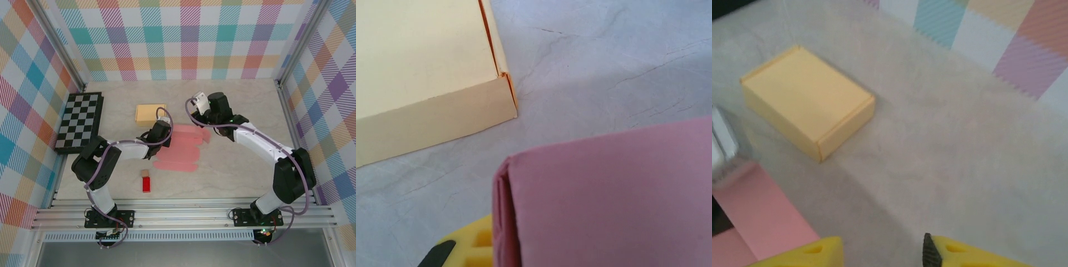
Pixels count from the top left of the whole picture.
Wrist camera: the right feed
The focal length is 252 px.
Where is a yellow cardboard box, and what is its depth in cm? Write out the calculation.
Location: (804, 96)
Endpoints: (766, 63), (851, 134)
Apparent size = sqrt((851 - 766)^2 + (134 - 63)^2) = 111 px
Physical size ≈ 15.7 cm
Depth = focal length * physical size / apparent size = 252 * 15.7 / 111 = 35.6 cm
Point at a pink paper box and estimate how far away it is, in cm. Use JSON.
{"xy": [762, 211], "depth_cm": 18.0}
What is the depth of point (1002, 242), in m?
0.294
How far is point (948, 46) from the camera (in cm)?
46.4
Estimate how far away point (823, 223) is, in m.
0.289
